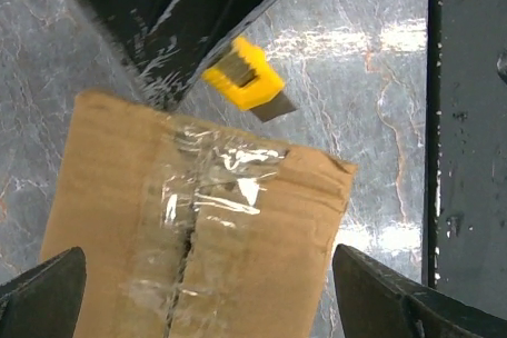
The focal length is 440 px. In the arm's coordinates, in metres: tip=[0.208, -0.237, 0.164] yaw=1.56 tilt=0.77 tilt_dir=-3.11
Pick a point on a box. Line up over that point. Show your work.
Box: pixel (202, 224)
Spot straight below the gripper: (211, 246)
Offset right in the picture: about -0.004 m
Offset up in the picture: about 0.009 m
Picture right, in the arm's axes = (cos(yaw), sin(yaw)) = (cos(1.56), sin(1.56)) = (0.011, 1.000)
Picture up, in the arm's axes = (-sin(yaw), cos(yaw)) = (-1.000, 0.011)
Move = offset right * picture right + offset up * picture up = -0.004 * (0.011, 1.000) + 0.009 * (-1.000, 0.011) = (-0.009, -0.004) m
New position = tip + move = (0.208, -0.237) + (-0.009, -0.004) = (0.199, -0.241) m
Distance to move = sqrt((-0.009)^2 + (-0.004)^2) = 0.010 m
Lined up already (within 0.02 m)? 0.010 < 0.02, so yes
